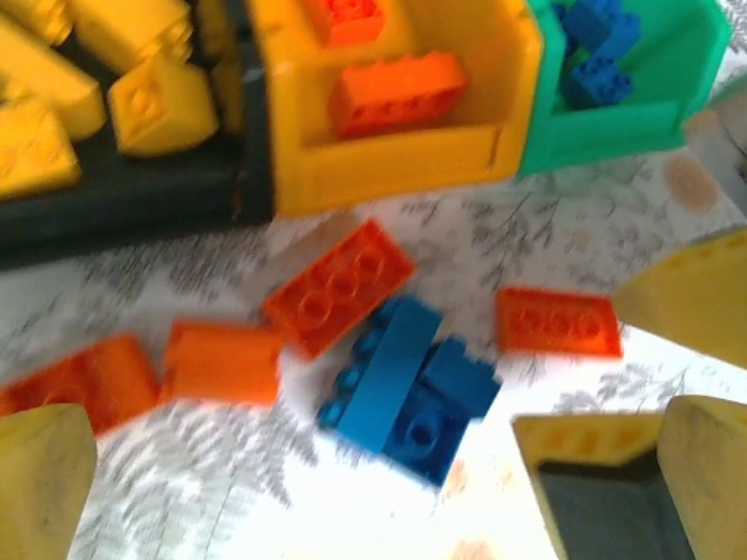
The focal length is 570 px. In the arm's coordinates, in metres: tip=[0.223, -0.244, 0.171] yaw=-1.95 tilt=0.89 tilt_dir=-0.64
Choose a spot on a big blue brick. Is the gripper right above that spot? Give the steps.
Big blue brick: pixel (375, 384)
Going straight down, the gripper lands at: (255, 446)
Offset right in the picture ~ 0.041 m
Offset up in the picture ~ 0.022 m
Picture right, in the arm's axes = (cos(yaw), sin(yaw)) = (cos(-1.95), sin(-1.95)) = (-0.370, -0.929)
Picture up, in the arm's axes = (-sin(yaw), cos(yaw)) = (0.929, -0.370)
Move = offset right * picture right + offset up * picture up = 0.041 * (-0.370, -0.929) + 0.022 * (0.929, -0.370) = (0.005, -0.046) m
Target = tip + move = (0.223, -0.244) + (0.005, -0.046) = (0.228, -0.290) m
Distance to move = sqrt(0.005**2 + (-0.046)**2) = 0.046 m
Lined up (within 0.02 m)? 0.046 >= 0.02, so no
